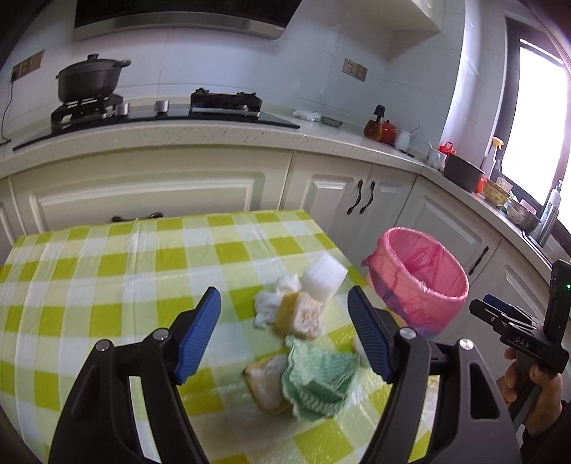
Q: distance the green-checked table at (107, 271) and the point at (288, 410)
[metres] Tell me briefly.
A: About 0.344 m, straight-line.
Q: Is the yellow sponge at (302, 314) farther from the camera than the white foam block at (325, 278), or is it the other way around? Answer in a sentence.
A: That would be the white foam block.
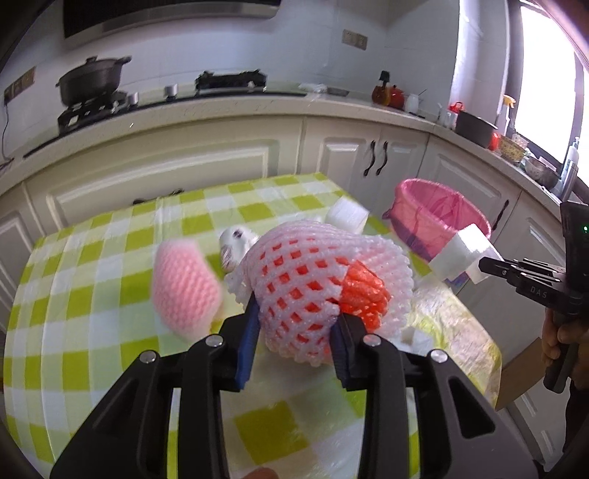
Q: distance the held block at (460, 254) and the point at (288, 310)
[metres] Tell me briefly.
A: About 0.182 m, straight-line.
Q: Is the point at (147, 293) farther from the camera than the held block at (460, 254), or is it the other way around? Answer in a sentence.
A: That would be the point at (147, 293).
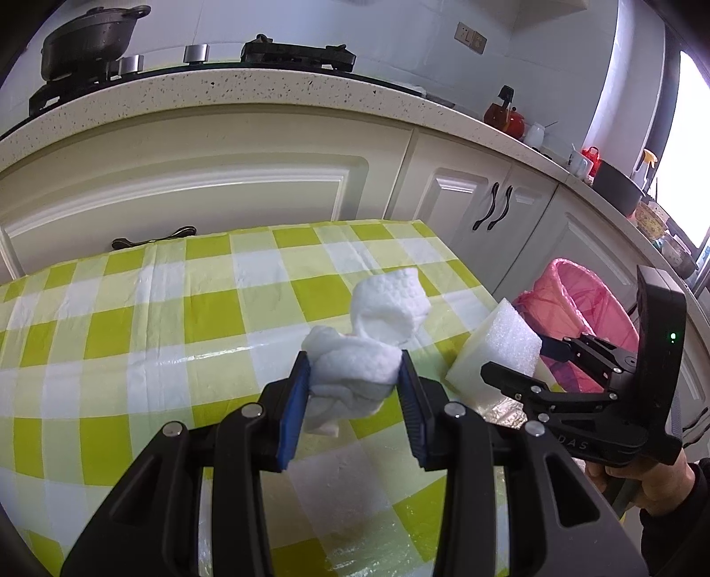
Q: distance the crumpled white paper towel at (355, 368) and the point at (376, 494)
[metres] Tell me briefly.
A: About 0.122 m, straight-line.
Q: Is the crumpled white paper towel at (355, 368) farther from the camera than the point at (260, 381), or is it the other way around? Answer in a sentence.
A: That would be the point at (260, 381).
